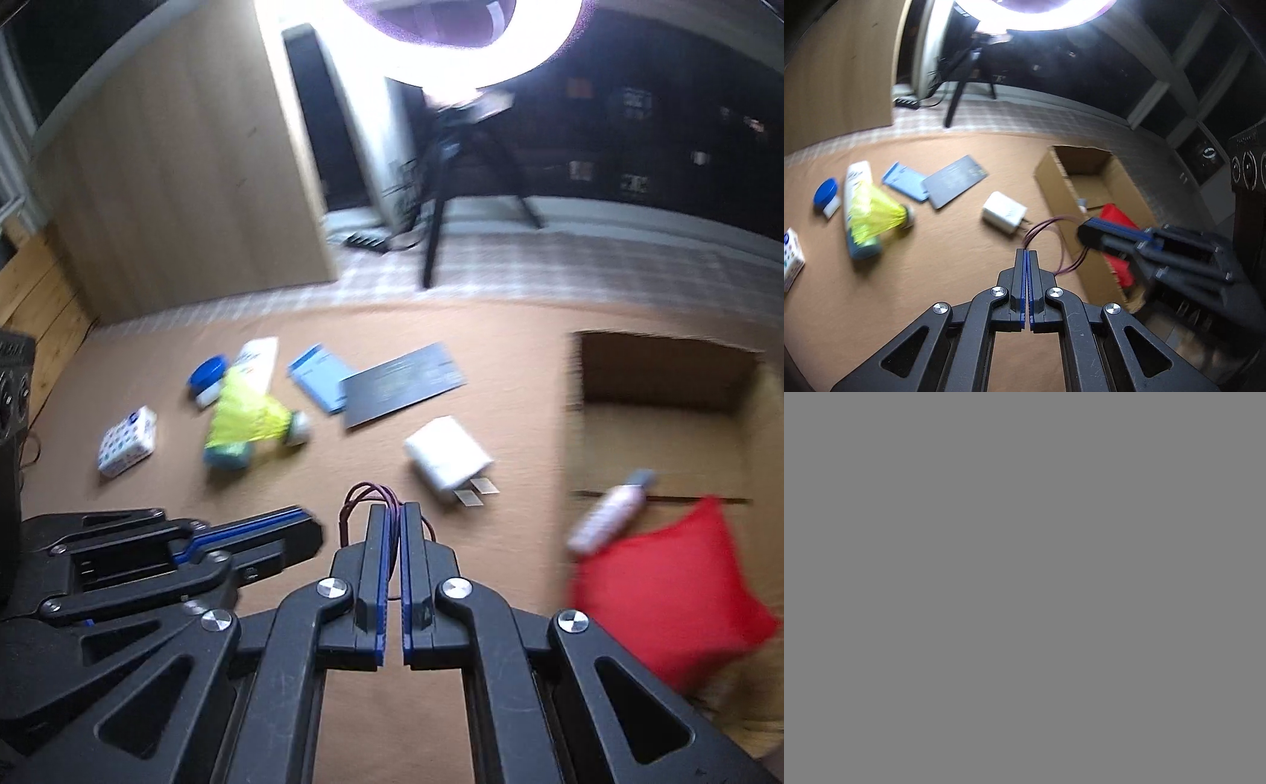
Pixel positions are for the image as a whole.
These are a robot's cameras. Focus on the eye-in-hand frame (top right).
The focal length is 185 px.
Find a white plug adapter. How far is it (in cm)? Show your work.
Position in the image: (1004, 211)
Edges: (985, 202), (1021, 223)
Size in pixels = √((1021 − 985)² + (223 − 202)²) = 42 px
Physical size ≈ 5.0 cm
Depth = focal length × physical size ÷ size in pixels = 185 × 5.0 ÷ 42 = 22.0 cm
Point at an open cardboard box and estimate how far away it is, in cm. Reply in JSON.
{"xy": [1055, 169], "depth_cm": 24.5}
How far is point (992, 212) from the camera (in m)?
0.214
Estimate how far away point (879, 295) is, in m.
0.130
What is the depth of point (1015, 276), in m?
0.088
